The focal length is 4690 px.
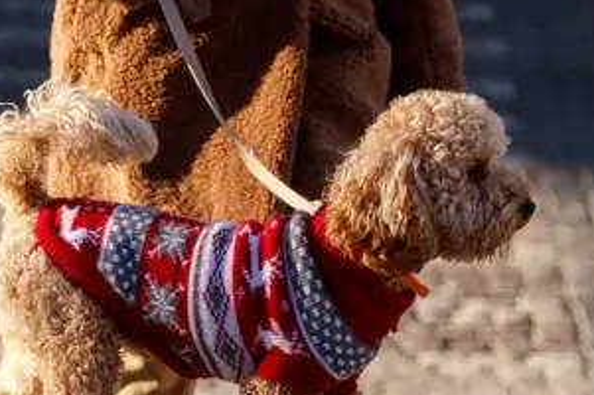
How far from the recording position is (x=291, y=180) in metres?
10.2

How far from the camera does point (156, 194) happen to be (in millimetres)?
10359

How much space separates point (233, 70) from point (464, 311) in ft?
21.0

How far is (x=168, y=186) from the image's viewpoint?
10.4 m

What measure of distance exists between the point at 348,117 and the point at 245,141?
0.32 m

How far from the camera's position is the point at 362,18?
10449mm

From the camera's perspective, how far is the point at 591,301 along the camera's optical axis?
657 inches

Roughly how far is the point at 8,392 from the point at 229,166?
68 cm

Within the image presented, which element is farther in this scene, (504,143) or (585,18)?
(585,18)

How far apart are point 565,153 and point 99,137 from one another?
32.3 ft

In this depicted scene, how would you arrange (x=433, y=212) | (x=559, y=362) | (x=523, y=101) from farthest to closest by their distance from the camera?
(x=523, y=101)
(x=559, y=362)
(x=433, y=212)

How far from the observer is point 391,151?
898 cm

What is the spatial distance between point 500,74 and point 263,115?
1055cm

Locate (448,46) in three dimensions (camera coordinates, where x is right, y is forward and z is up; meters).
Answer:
(0.35, 10.76, 0.35)

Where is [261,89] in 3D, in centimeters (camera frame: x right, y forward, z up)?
(-8, 1012, 23)

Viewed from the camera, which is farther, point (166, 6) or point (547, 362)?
point (547, 362)

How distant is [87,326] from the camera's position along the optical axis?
31.5 feet

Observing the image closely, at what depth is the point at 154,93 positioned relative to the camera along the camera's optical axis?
1014 centimetres

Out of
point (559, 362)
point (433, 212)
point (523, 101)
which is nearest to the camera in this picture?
point (433, 212)

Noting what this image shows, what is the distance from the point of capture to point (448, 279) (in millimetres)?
16987

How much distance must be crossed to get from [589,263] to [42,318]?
7.77 metres

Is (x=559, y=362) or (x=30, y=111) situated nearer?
(x=30, y=111)

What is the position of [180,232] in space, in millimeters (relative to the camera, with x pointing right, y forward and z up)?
(-235, 9467, -70)
